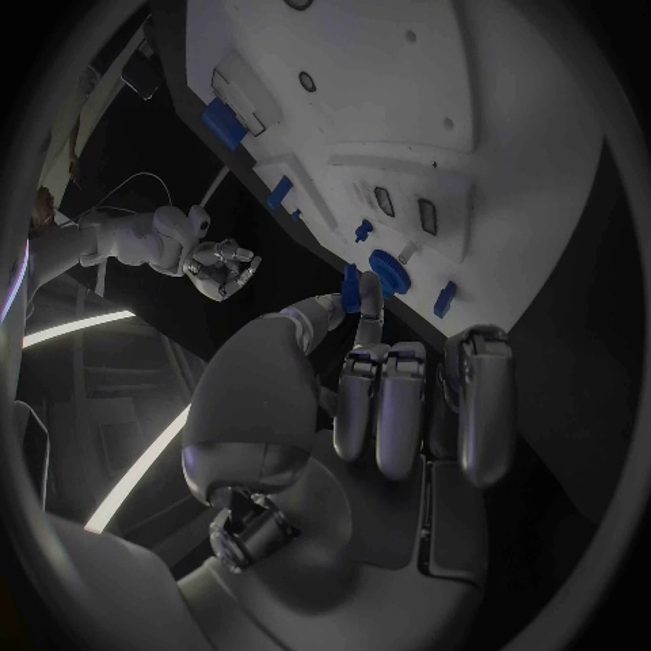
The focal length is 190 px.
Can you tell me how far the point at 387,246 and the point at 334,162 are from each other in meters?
0.09

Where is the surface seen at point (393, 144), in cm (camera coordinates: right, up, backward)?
(3.8, 8.3, -8.3)

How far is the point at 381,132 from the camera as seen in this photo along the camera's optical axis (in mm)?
73

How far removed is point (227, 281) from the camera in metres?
0.36

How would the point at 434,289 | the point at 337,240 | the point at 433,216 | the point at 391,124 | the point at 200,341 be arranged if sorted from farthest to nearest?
the point at 200,341 → the point at 337,240 → the point at 434,289 → the point at 433,216 → the point at 391,124

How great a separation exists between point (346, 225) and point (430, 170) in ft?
0.51

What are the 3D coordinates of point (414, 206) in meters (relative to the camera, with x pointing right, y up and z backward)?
(0.054, 0.060, -0.100)

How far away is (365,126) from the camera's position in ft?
0.25

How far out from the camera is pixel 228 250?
0.32 m

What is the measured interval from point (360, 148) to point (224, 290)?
0.35 metres

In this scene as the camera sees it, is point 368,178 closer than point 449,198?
No

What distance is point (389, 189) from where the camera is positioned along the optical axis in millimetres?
105

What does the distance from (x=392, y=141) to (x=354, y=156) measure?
5.0 cm

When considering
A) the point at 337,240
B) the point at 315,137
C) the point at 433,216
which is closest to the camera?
the point at 433,216

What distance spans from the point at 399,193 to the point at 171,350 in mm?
2294

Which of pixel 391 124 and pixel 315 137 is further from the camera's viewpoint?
pixel 315 137

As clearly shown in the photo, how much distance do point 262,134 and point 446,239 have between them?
217 mm

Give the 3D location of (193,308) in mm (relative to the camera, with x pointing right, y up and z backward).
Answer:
(-781, 81, -905)

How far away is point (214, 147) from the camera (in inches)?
13.47

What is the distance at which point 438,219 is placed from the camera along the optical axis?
9.1 cm

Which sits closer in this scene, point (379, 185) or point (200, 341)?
point (379, 185)

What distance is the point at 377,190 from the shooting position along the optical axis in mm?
115

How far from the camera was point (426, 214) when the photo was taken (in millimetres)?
97
